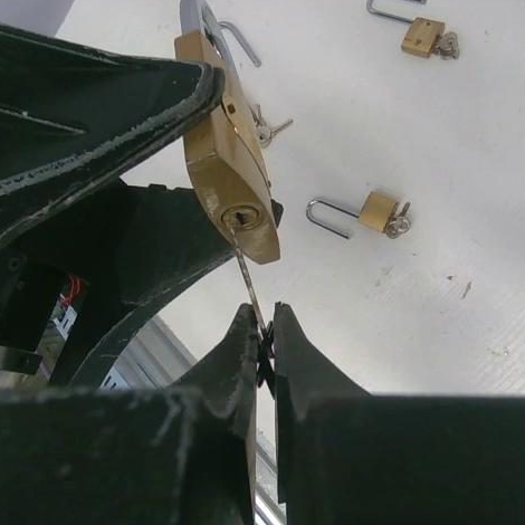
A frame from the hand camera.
(1) What's the actual width across the rectangular brass padlock at (422,36) (meters)? Round it.
Solution: 0.03
(2) Please report the distance between the lens and the small brass padlock at (378,215). Measure in meters. Round it.
Solution: 0.38
